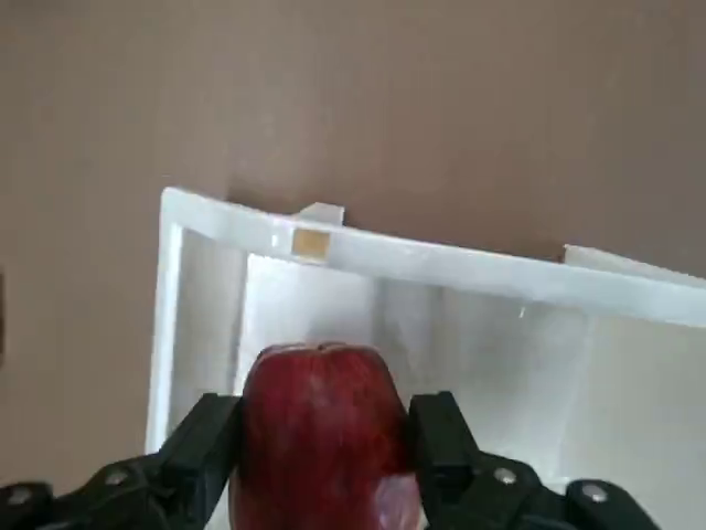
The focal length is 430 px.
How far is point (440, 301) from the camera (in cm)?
23.5
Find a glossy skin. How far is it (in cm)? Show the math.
Pixel: (324, 466)
Edge pixels: (245, 436), (404, 436)
Size in pixels = 404 - 245 = 159 px
Physical size: about 4.8 cm
Distance = focal length * physical size / size in pixels = 430 * 4.8 / 159 = 13.0 cm
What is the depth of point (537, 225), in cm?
22.8
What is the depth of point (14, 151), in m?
0.22
